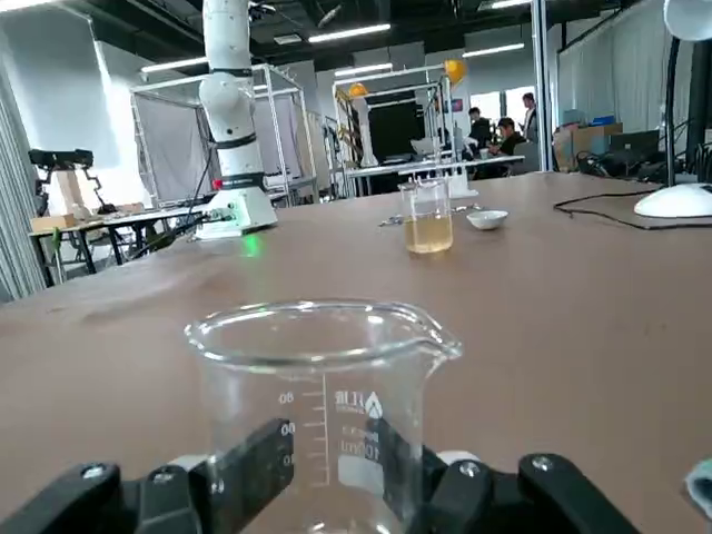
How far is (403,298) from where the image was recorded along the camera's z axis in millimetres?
445

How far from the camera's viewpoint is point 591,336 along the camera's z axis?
306 mm

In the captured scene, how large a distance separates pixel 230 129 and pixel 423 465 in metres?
1.085

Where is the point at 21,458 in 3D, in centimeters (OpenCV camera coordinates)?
(-19.9, 11.3, 25.4)

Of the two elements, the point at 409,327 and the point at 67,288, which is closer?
the point at 409,327

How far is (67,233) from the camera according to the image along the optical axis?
2.887m

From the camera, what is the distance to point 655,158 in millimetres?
1259

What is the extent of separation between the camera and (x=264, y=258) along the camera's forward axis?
75.9 cm

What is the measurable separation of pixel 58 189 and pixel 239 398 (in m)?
3.642

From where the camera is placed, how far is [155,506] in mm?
101

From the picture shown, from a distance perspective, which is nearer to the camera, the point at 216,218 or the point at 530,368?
the point at 530,368

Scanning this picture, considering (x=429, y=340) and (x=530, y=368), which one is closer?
(x=429, y=340)

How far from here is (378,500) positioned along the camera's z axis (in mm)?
113

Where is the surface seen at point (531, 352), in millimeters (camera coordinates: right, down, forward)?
(120, 57, 296)

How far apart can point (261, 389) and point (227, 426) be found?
0.049 ft

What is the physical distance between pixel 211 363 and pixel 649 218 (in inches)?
28.52

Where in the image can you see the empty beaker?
[324,379]

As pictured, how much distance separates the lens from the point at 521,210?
882 mm
